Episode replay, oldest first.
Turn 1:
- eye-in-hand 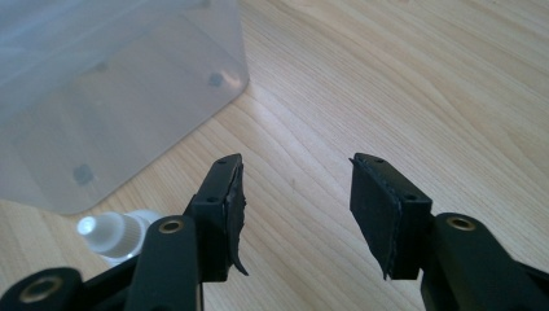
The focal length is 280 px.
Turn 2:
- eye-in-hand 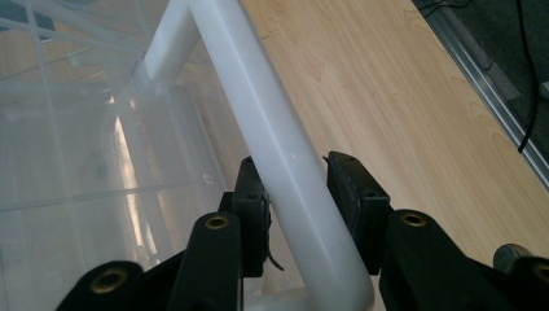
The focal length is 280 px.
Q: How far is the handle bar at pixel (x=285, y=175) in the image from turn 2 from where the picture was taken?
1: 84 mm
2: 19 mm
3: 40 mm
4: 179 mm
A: 1
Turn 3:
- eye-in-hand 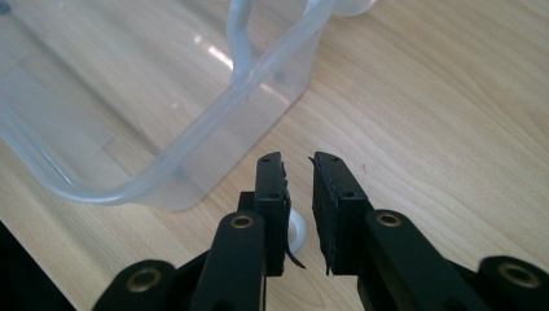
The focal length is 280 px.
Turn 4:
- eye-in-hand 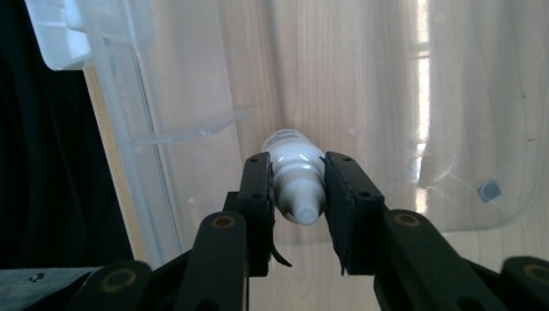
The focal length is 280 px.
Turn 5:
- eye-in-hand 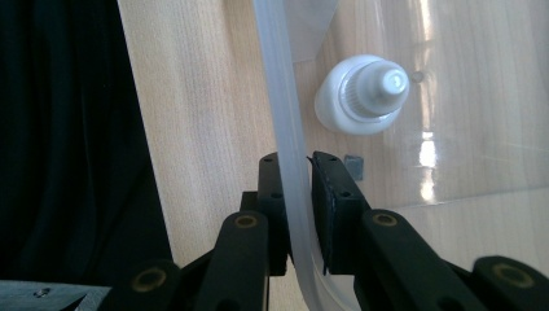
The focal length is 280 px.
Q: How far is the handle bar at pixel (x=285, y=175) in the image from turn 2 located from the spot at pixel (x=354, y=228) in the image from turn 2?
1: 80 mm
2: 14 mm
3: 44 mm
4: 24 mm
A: 4
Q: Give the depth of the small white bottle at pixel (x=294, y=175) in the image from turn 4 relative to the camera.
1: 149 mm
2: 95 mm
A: 2
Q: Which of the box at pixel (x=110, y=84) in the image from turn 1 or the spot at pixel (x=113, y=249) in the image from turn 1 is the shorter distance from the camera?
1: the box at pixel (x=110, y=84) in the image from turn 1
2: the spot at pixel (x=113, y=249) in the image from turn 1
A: 2
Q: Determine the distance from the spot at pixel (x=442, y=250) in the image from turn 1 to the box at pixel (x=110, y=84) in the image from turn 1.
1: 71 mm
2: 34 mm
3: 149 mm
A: 3
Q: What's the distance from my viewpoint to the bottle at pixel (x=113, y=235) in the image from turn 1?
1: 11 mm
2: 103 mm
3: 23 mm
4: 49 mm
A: 2
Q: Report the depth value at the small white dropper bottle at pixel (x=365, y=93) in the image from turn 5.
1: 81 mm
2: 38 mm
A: 1
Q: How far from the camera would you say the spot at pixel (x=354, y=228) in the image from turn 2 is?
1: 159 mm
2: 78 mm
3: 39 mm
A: 2
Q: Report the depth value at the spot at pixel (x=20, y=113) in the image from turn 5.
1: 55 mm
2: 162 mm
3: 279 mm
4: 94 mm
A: 2
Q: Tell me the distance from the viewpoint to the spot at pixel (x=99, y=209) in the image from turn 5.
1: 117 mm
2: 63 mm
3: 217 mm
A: 3
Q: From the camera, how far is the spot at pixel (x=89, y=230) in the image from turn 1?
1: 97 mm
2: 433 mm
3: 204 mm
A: 1
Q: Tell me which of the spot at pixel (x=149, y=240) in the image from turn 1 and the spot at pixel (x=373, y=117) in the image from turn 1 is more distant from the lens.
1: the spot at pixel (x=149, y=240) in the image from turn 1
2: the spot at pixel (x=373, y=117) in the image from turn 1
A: 2
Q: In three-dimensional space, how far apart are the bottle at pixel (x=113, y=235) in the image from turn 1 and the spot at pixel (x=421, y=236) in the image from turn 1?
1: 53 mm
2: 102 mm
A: 2
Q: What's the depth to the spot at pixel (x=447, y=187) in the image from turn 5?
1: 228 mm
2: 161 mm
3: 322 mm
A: 2
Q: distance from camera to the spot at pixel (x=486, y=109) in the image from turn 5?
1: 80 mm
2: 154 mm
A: 2
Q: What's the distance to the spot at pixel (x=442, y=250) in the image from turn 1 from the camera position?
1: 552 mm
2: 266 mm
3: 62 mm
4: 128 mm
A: 3
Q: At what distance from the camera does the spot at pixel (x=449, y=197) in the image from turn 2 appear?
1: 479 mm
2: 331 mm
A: 2
